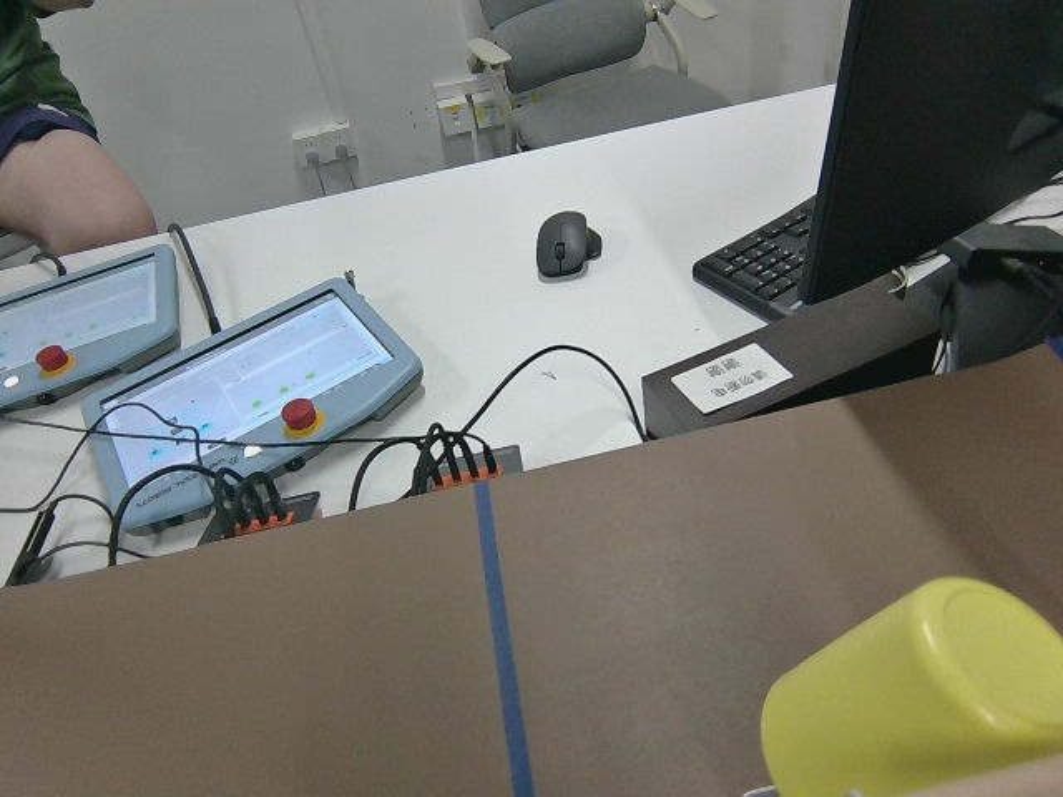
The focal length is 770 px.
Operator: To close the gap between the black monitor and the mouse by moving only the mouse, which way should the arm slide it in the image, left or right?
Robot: right
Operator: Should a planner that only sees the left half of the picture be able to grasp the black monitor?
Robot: no
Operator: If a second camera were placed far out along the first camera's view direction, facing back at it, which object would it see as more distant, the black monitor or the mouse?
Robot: the black monitor
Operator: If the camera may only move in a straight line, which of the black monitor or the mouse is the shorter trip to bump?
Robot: the black monitor
